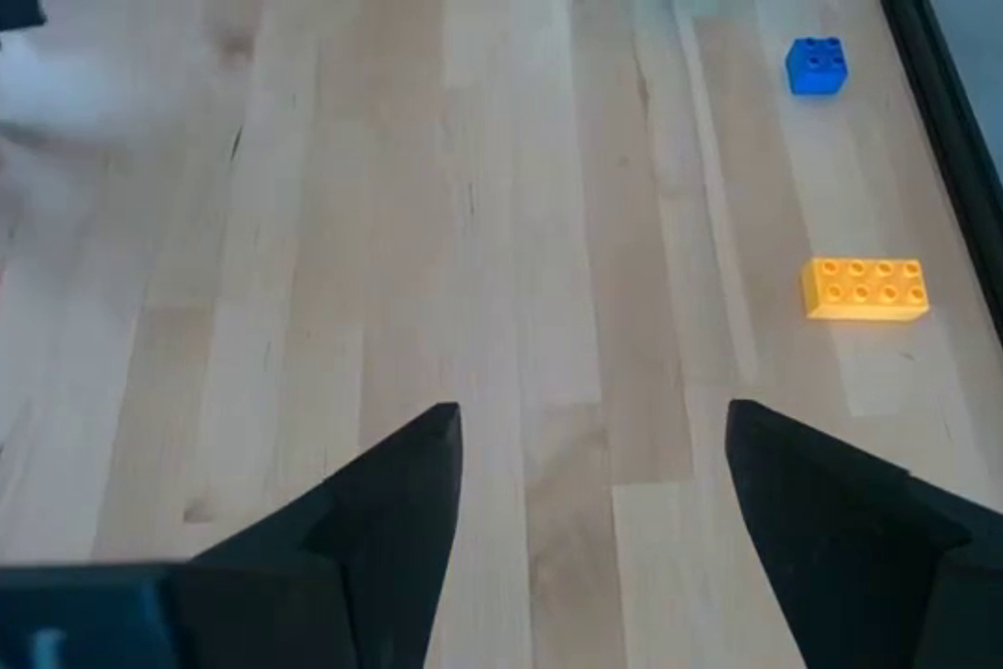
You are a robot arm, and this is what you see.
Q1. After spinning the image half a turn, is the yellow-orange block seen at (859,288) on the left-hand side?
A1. Yes

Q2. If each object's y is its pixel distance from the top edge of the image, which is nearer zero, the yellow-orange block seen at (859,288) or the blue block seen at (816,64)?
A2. The blue block

